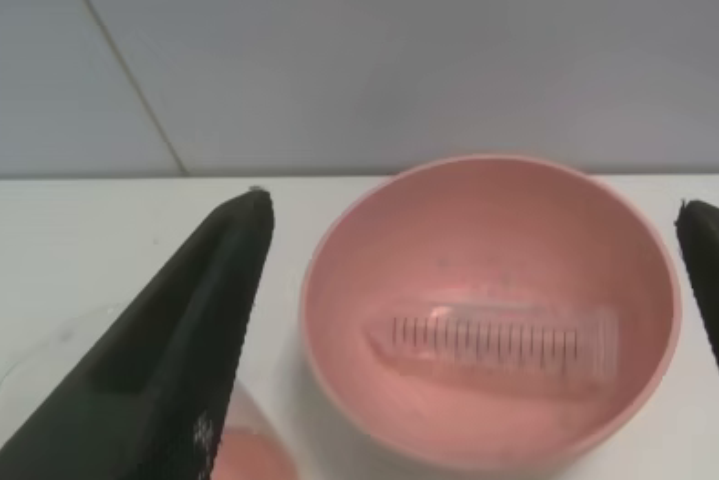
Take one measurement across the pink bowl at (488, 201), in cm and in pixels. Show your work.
True size ≈ 14.6 cm
Edges: (303, 314), (677, 314)
Apparent size = 677 - 303 = 374 px
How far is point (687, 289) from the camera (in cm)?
31.1
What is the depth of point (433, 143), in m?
0.372
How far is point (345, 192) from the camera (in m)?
0.388
